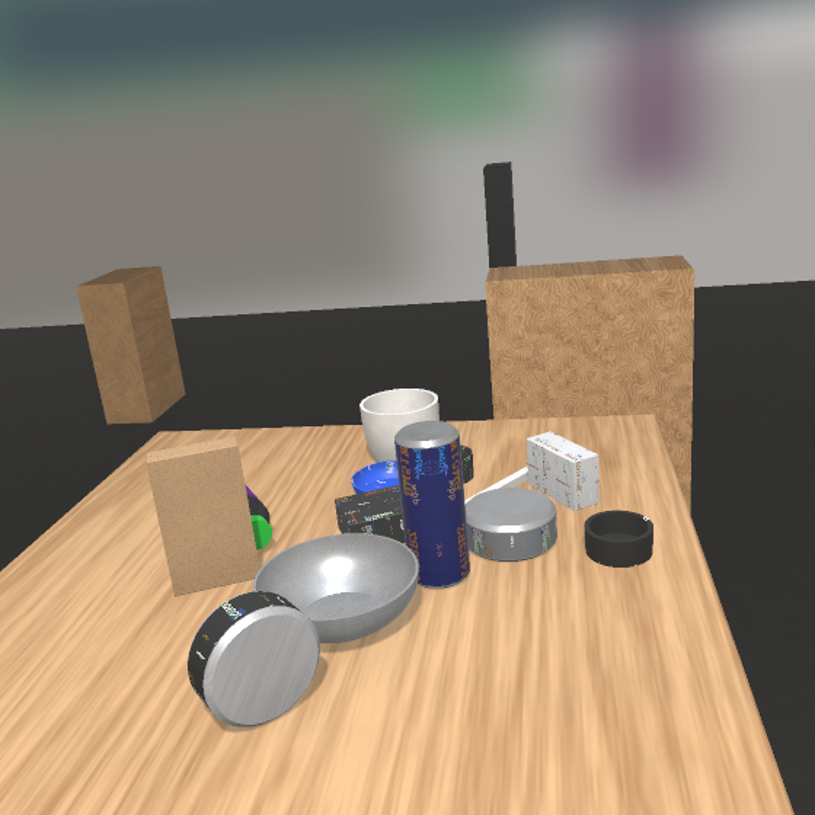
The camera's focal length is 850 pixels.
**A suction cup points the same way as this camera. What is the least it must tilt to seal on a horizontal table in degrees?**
71 deg

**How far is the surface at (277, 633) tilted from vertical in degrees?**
0 deg

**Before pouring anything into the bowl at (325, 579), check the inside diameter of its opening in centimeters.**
12.6 cm

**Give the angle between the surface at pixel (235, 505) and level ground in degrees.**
90 deg

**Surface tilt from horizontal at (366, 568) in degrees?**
45 deg

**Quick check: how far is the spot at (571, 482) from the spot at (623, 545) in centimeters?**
11.6 cm

